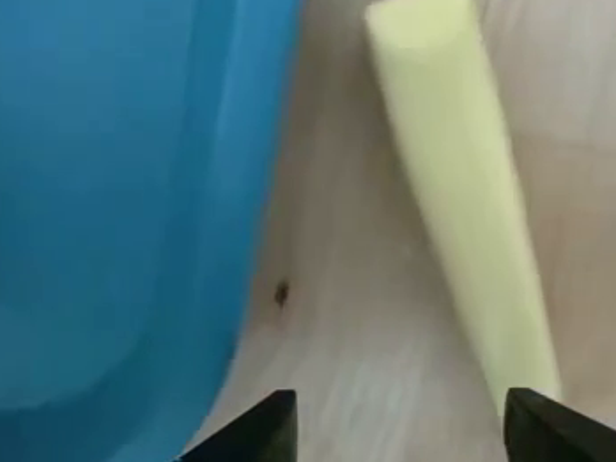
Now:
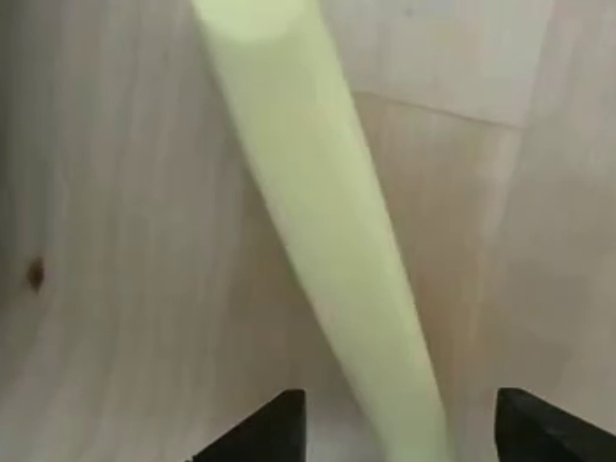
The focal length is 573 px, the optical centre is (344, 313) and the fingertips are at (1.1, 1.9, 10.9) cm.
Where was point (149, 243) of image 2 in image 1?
[377, 270]
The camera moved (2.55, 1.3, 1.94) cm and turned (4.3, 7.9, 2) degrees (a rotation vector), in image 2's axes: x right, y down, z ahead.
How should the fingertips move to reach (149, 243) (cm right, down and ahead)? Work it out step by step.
Same point in image 1: (377, 270)
Lens distortion: small
Corrected for the turn = (377, 270) rotated by (-4.3, -7.9, -2) degrees = (297, 313)
Parallax in x = 297 - 149 = 148 px
Pixels from centre = 297 - 344 = -47 px
Depth = (focal length × move right - pixels from centre × move ahead) / parallax = (573 × 2.55 - (-47) × 1.94) / 148 = (1461.15 - (-91.18)) / 148 = 1552.33 / 148 = 10.5 cm
Right of the camera = (x - centre x) × depth / focal length = (149 - 344) × 10.5 / 573 = -3.6 cm
Down from the camera = (y - centre y) × depth / focal length = (243 - 313) × 10.5 / 573 = -1.3 cm
From the fingertips = (right, down, depth) - fingertips = (-3.6, -1.3, 10.5) - (1.1, 1.9, 10.9) = (-4.7, -3.2, -0.4) cm
Is that point where the fingertips would close? no
